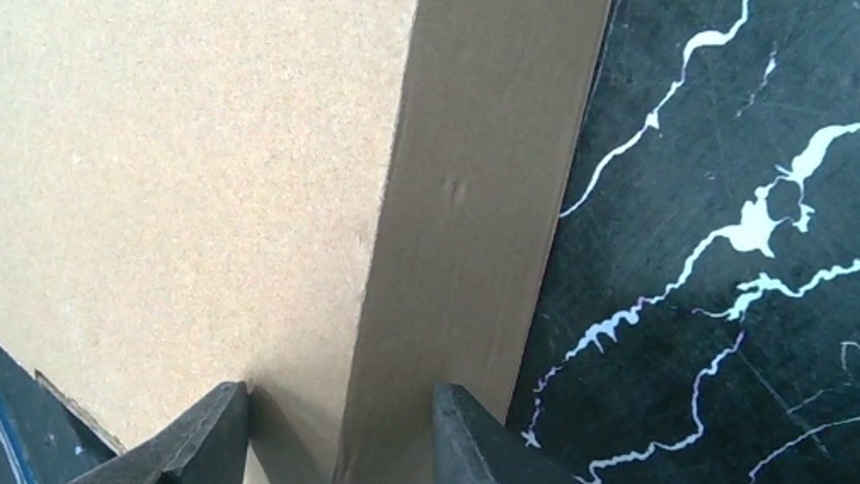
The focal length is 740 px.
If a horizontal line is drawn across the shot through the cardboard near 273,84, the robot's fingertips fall below it.
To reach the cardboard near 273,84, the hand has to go left.
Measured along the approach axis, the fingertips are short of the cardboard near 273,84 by 3.3 cm.
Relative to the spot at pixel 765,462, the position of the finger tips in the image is higher.
